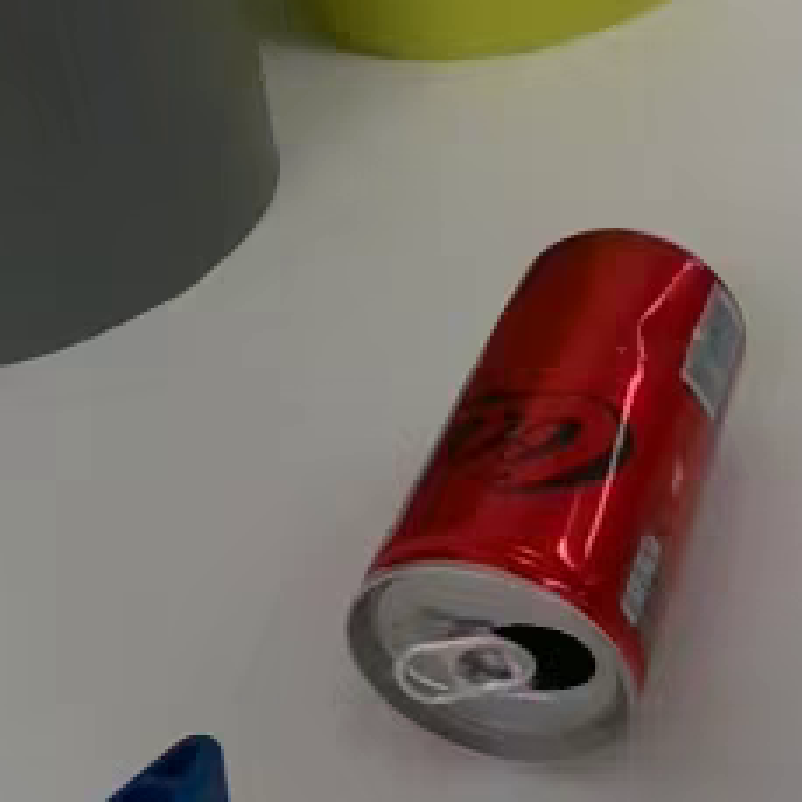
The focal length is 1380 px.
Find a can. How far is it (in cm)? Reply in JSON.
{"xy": [534, 572], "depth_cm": 22.3}
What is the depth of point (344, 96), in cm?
48.2
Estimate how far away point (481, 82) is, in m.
0.476
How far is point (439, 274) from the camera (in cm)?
38.5
